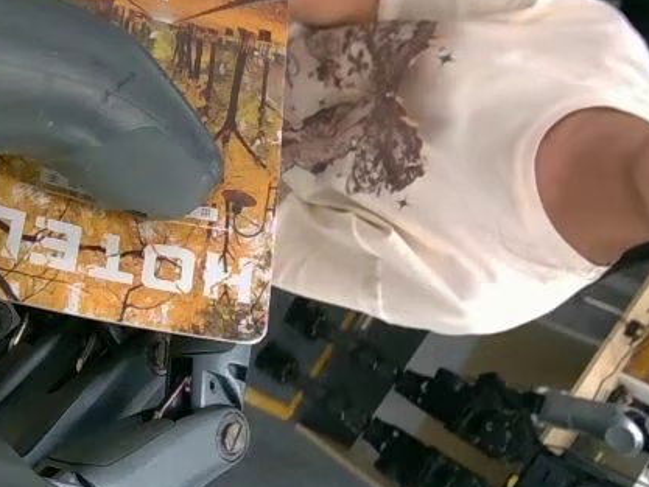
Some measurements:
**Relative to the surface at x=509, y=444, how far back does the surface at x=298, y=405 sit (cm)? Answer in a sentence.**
My estimate is 52.8 cm.

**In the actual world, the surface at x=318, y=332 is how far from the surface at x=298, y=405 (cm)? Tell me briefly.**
About 27.8 cm.

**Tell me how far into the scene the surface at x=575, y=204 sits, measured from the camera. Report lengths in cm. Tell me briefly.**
Around 73.0 cm.

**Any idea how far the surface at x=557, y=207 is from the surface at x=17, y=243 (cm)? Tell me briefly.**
Straight line: 69.4 cm.

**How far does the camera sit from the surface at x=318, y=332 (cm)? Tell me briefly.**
240.0 cm from the camera.

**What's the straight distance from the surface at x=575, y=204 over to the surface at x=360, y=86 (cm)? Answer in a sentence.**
That's roughly 27.5 cm.

